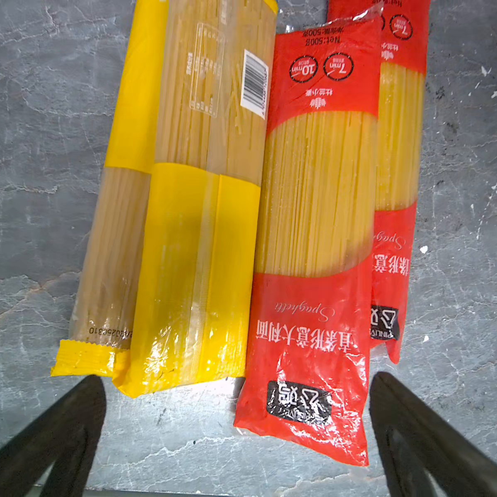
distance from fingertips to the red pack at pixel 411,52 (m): 0.27
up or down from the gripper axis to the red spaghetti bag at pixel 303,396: down
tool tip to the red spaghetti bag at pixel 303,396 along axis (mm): 53
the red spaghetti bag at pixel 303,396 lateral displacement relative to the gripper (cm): right by 4
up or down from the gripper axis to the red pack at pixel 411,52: up
